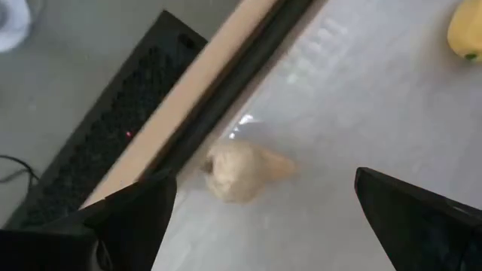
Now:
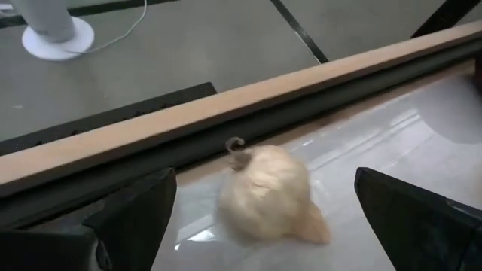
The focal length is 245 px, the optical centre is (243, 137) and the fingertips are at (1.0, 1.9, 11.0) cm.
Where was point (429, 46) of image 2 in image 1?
out of view
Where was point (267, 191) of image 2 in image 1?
[230, 185]
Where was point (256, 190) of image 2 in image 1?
[223, 187]
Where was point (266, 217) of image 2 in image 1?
[237, 195]
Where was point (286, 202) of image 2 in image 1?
[245, 183]
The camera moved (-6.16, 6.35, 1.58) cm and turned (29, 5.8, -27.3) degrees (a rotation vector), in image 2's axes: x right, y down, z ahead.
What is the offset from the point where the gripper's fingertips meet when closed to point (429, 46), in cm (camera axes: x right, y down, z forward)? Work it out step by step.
Match in image 1: out of view, so can't triangulate
Depth: about 20.6 cm
Right of the camera: about 15.9 cm
Down from the camera: about -7.8 cm
Offset = (right, down, depth) - fingertips = (15.9, -7.8, 20.6) - (1.0, 1.9, 11.0) = (14.9, -9.7, 9.6) cm
Would the fingertips close on that exact spot? no
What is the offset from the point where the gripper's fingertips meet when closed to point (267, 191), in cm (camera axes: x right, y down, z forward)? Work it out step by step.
Match in image 1: (230, 185)
Lens distortion: small
Corrected for the turn = (230, 185) rotated by (-29, -5.8, 27.3) degrees = (137, 316)
Disparity in x = 137 - 267 = -130 px
Pixels from centre = 137 - 243 = -106 px
Depth = (focal length * move right - pixels from centre * move ahead) / disparity = (245 * (-6.16) - (-106) * 1.58) / (-130) = (-1509.2 - (-167.48)) / (-130) = -1341.72 / (-130) = 10.3 cm
Right of the camera = (x - centre x) * depth / focal length = (267 - 243) * 10.3 / 245 = 1.0 cm
Down from the camera = (y - centre y) * depth / focal length = (191 - 137) * 10.3 / 245 = 2.3 cm
Offset = (right, down, depth) - fingertips = (1.0, 2.3, 10.3) - (1.0, 1.9, 11.0) = (0.0, 0.4, -0.7) cm
Would the fingertips close on that exact spot? yes
